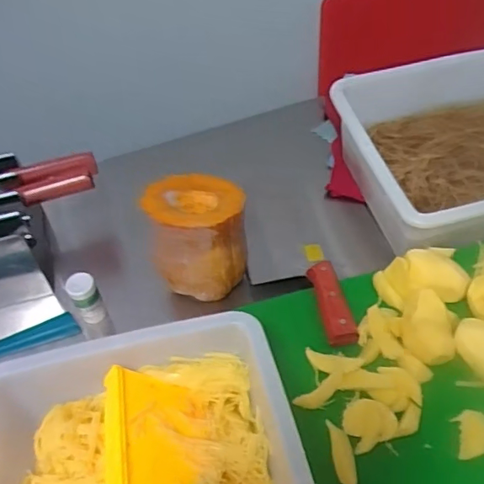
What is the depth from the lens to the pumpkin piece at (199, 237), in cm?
61.8
